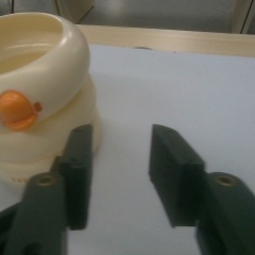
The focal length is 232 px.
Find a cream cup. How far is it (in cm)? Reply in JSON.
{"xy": [15, 93], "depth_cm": 11.5}
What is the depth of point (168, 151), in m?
0.08
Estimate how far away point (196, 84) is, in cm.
24.9
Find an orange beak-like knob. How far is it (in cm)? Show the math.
Position in the image: (14, 110)
Endpoints: (6, 91), (25, 129)
Apparent size = √((25 − 6)² + (129 − 91)²) = 42 px
Physical size ≈ 2.2 cm
Depth = focal length × physical size ÷ apparent size = 232 × 2.2 ÷ 42 = 12.2 cm
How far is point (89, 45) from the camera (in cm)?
32.7
